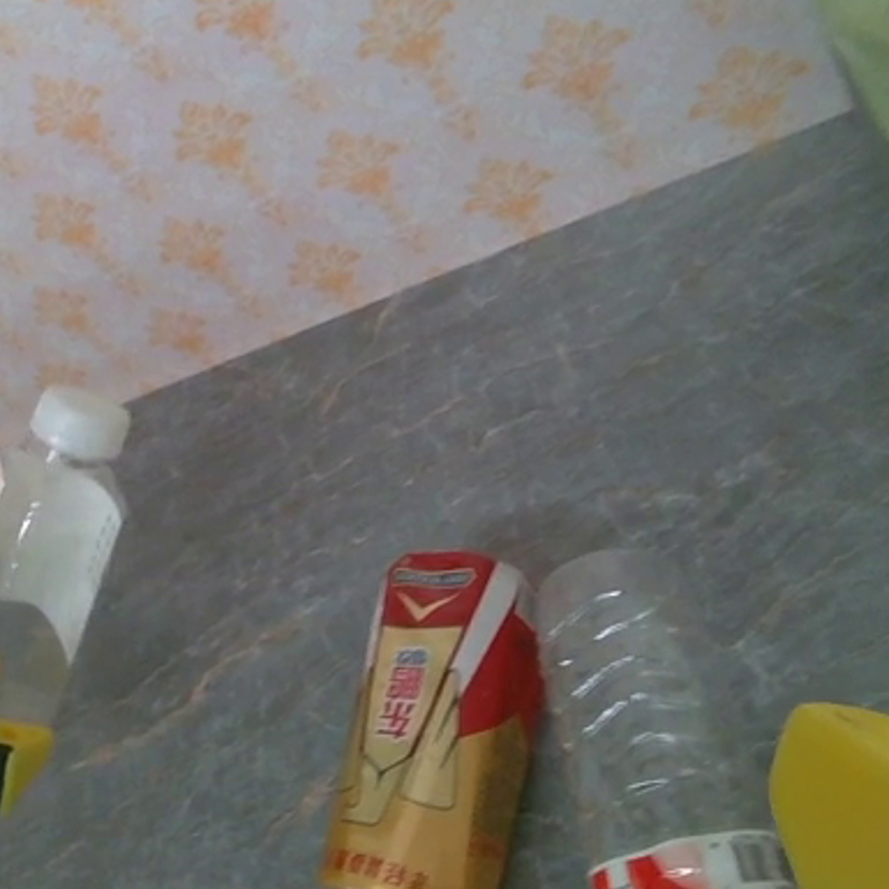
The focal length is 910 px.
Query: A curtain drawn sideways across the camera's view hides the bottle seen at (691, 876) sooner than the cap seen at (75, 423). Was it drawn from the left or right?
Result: right
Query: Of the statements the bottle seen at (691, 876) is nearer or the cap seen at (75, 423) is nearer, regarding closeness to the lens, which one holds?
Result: the bottle is nearer
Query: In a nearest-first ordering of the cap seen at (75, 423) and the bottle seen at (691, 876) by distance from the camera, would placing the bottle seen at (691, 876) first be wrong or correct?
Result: correct
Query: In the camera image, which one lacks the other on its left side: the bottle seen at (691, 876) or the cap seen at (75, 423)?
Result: the cap
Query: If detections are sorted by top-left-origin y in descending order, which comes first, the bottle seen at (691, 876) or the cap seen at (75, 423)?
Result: the bottle
